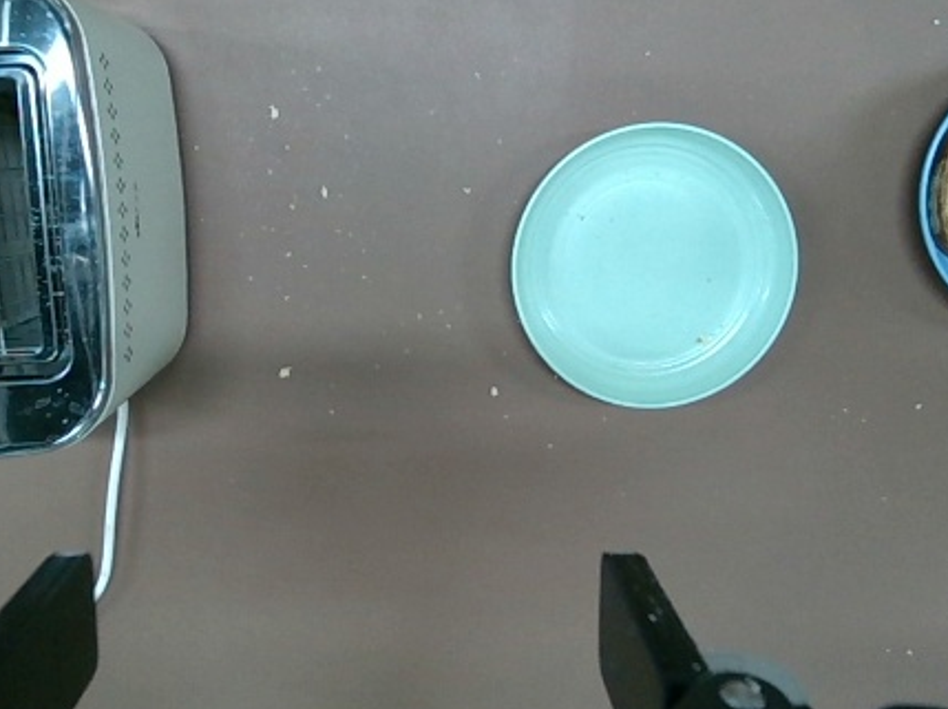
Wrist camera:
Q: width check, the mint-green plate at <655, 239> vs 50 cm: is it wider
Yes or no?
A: no
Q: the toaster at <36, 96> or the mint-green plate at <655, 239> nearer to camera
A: the toaster
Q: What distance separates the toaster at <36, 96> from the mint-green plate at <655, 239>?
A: roughly 406 mm
